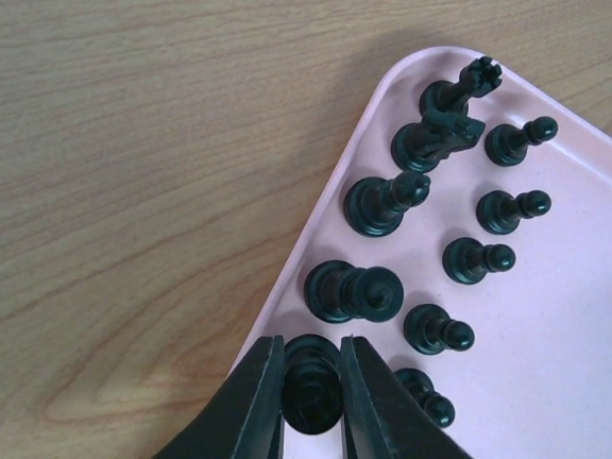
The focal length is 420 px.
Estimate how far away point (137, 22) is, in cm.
13.1
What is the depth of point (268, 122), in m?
0.14
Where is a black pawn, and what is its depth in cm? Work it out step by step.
Pixel: (507, 141)
Opposite edges: (486, 148), (554, 136)
Span in the image = sqrt((554 - 486)^2 + (148 - 136)^2) = 69 px
Real span ≈ 2.2 cm
Distance from the camera = focal length * real span / span in the image = 420 * 2.2 / 69 = 13.4 cm
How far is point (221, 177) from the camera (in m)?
0.13
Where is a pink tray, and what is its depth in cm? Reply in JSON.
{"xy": [554, 383], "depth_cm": 14.3}
